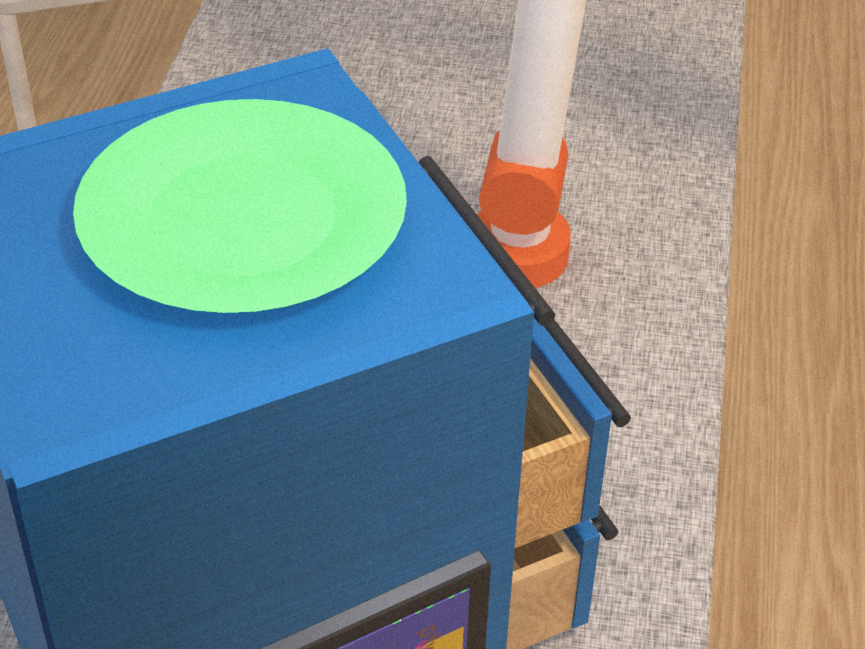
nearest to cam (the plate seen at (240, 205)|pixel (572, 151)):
the plate seen at (240, 205)
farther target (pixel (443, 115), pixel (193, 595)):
pixel (443, 115)
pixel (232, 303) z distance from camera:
0.815 metres
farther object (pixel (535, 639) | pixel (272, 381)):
pixel (535, 639)
